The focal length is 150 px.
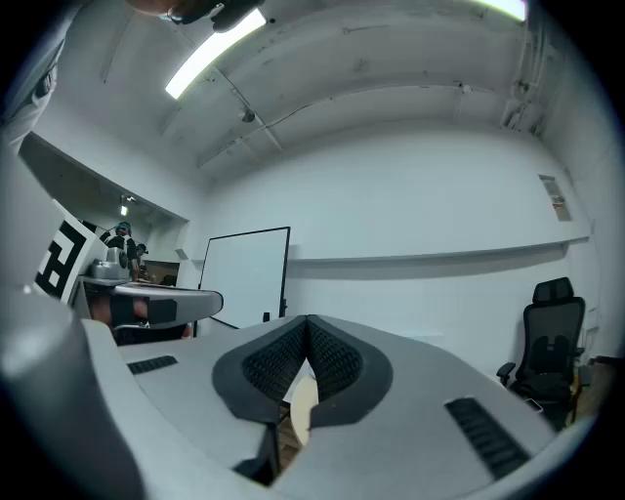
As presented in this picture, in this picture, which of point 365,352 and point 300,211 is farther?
point 300,211

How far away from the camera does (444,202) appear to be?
0.89m

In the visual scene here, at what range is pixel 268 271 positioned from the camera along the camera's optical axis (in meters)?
1.13

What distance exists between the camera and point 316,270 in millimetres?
1318

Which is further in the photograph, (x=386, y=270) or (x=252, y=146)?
(x=252, y=146)

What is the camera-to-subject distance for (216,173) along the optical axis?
2365mm

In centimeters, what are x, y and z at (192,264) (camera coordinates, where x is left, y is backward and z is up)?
(196.1, -204.7, -29.4)

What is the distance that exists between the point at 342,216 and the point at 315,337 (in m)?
1.18

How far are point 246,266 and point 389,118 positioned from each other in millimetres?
2279

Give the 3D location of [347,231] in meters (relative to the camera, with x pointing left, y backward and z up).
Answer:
(-0.282, -1.138, 0.115)

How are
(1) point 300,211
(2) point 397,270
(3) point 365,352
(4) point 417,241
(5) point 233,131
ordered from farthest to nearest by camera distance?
(5) point 233,131
(1) point 300,211
(2) point 397,270
(4) point 417,241
(3) point 365,352

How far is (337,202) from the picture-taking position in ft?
4.12

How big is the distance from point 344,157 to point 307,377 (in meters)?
1.83

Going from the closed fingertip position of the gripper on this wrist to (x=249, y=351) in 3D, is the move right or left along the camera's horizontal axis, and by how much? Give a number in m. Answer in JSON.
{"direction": "left", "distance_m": 0.023}

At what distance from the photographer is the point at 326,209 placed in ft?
4.19

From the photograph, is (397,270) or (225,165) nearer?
(397,270)

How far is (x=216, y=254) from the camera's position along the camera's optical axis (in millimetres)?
1485

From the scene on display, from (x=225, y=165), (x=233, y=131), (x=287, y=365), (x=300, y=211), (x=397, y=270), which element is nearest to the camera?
(x=287, y=365)

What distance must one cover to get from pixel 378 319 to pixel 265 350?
1.18 meters

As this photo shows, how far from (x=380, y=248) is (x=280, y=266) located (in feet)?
2.45

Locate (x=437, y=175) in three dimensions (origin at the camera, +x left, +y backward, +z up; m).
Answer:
(-1.071, -0.958, 0.608)

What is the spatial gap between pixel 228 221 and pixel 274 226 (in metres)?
0.88

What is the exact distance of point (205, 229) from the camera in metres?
2.08

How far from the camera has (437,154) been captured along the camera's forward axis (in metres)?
1.00

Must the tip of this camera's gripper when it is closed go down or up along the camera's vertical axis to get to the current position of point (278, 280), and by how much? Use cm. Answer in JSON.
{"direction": "down", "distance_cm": 20.3}

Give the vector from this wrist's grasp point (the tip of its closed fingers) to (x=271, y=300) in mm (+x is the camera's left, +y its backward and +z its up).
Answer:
(287, -935, -348)

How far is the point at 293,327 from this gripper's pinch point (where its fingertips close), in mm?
17
